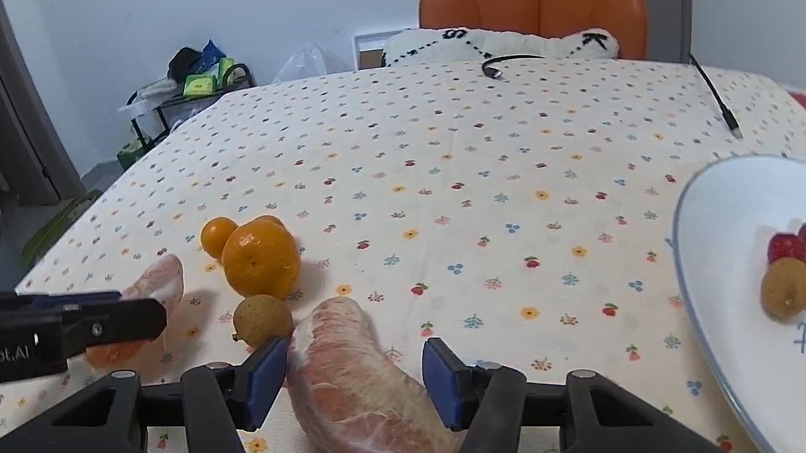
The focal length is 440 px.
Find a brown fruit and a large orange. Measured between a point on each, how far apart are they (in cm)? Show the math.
Brown fruit: pixel (260, 317), depth ≈ 18.2 cm
Large orange: pixel (260, 259), depth ≈ 20.0 cm
Offset across the image ≈ 2.4 cm
Depth offset = 20.0 − 18.2 = 1.8 cm
Total distance = √(offset across the image² + depth offset²) = √(2.4² + 1.8²) = 3.0 cm
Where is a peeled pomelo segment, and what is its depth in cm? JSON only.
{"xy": [357, 406], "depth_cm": 11.4}
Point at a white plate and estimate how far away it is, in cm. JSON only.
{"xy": [723, 230], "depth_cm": 15.3}
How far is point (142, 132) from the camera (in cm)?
192.4
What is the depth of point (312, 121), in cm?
39.9
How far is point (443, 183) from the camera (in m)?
0.269
